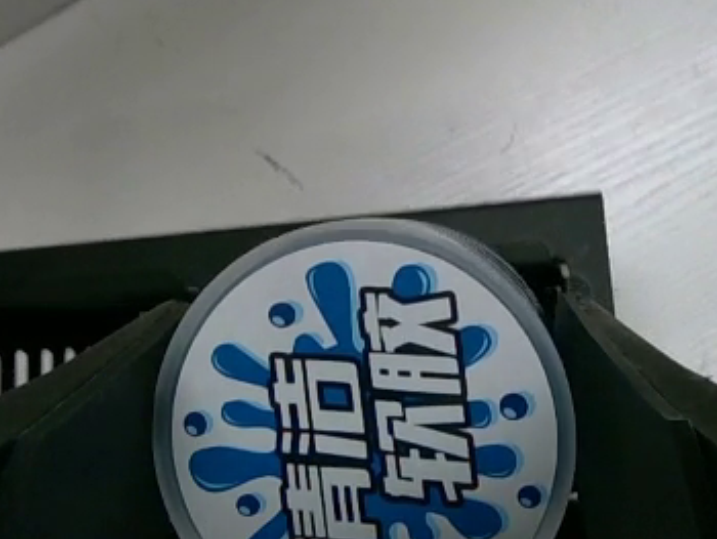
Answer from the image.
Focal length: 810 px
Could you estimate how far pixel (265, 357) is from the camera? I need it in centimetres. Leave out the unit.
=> 11.9
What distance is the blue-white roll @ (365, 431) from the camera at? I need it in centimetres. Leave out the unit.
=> 11.7
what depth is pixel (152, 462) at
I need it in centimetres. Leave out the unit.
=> 12.1
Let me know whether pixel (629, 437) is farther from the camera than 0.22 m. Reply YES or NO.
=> NO
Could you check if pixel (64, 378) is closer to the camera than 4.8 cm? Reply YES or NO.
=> NO
